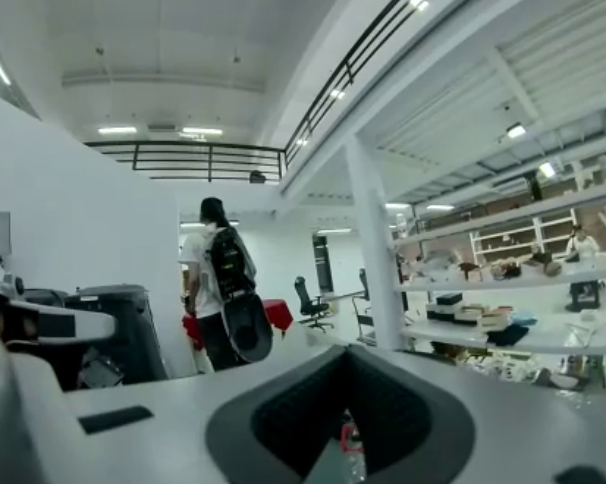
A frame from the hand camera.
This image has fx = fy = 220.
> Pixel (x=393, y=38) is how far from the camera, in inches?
I'd estimate 52.9 in.
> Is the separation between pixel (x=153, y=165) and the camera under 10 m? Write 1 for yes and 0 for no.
1
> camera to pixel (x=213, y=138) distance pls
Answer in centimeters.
I'd estimate 693.1 cm.
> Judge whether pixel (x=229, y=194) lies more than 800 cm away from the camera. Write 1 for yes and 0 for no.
0
